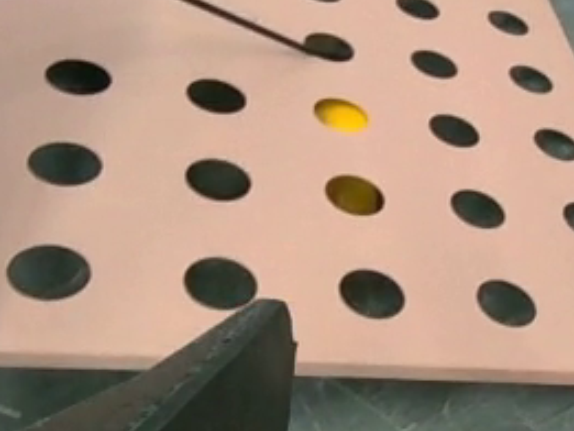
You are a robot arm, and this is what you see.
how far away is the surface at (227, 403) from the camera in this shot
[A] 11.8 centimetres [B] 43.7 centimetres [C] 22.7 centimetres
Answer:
[A] 11.8 centimetres
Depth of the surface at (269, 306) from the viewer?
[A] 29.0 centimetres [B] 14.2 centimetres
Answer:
[B] 14.2 centimetres
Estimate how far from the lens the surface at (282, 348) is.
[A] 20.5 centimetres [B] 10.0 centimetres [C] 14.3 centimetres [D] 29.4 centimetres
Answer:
[C] 14.3 centimetres
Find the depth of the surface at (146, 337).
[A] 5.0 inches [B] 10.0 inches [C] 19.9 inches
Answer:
[B] 10.0 inches
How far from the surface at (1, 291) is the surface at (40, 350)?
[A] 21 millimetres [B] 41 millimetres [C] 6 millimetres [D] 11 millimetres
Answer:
[A] 21 millimetres
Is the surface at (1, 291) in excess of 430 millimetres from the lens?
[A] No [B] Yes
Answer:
[A] No
